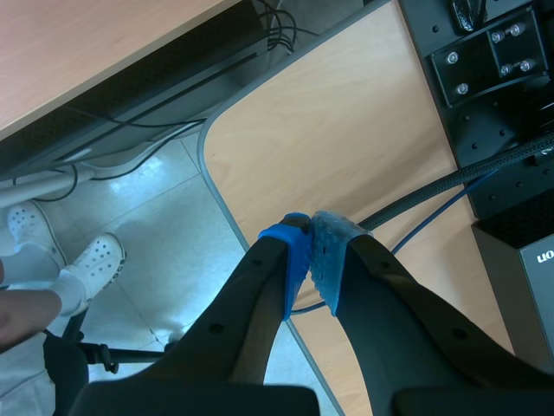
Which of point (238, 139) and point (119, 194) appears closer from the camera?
point (238, 139)

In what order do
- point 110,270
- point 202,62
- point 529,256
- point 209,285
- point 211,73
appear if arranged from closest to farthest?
1. point 529,256
2. point 202,62
3. point 211,73
4. point 110,270
5. point 209,285

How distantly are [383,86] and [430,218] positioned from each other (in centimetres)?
14.7

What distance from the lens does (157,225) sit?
1110mm

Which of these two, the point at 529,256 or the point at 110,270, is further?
the point at 110,270

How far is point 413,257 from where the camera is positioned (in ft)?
1.25

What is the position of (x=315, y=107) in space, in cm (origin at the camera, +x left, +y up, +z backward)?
(-3.5, 10.5, -33.6)

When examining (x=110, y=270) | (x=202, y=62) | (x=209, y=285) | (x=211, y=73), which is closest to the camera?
(x=202, y=62)

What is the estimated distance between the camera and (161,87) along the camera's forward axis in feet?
1.62

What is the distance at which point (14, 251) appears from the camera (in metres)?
1.03

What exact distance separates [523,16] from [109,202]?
110.2cm

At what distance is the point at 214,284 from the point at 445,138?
972 millimetres

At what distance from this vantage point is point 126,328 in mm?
1214

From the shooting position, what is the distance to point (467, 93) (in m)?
0.32

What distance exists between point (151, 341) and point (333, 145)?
115.6 cm

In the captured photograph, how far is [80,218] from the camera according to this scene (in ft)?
3.60

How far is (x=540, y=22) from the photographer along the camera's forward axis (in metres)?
0.30

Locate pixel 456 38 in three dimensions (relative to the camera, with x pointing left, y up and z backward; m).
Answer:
(-0.165, 0.164, -0.314)

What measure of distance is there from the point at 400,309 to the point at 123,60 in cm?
35.6

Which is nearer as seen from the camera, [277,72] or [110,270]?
[277,72]

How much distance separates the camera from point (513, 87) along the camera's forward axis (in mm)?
325

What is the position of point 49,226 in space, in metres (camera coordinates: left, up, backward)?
(0.737, -0.038, -1.080)

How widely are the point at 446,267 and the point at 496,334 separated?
0.11 m
